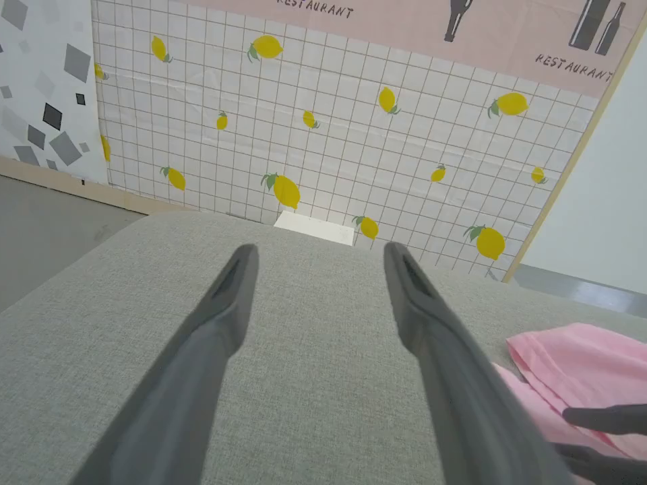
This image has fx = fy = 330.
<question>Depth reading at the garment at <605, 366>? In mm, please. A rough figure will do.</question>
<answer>276 millimeters</answer>
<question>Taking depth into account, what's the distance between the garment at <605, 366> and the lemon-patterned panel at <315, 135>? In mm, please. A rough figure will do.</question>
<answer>736 millimeters</answer>
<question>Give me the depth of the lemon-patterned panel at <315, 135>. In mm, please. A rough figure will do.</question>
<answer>851 millimeters</answer>
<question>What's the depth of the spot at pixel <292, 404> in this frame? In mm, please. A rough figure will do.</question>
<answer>228 millimeters</answer>
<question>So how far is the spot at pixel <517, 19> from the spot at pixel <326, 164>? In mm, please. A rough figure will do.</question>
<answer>522 millimeters</answer>
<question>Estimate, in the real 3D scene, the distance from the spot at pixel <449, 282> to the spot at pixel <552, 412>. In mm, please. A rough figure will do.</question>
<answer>178 millimeters</answer>
